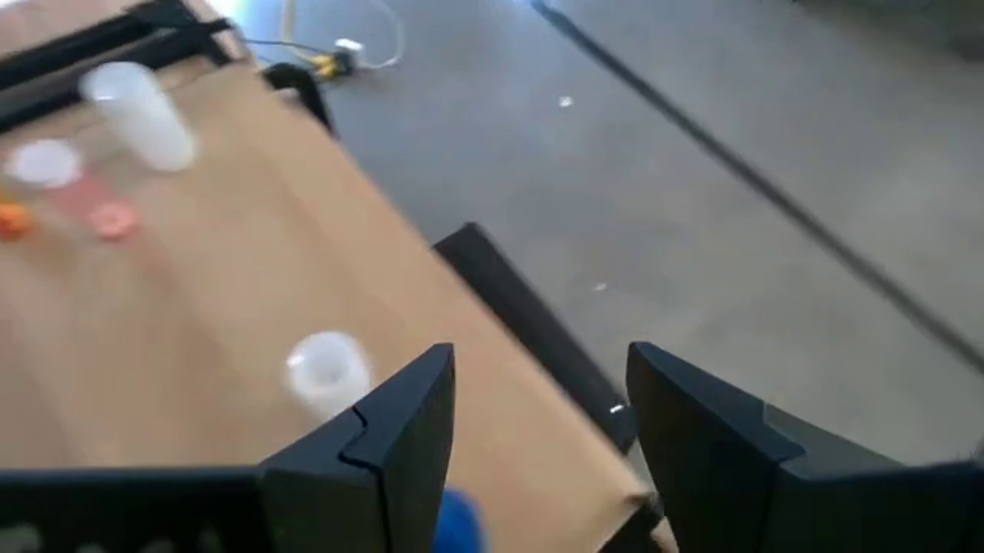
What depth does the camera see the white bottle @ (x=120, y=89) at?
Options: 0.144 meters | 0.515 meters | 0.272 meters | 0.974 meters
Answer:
0.272 meters
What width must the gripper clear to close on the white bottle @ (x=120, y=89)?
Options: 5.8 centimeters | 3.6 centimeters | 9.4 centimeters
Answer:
3.6 centimeters
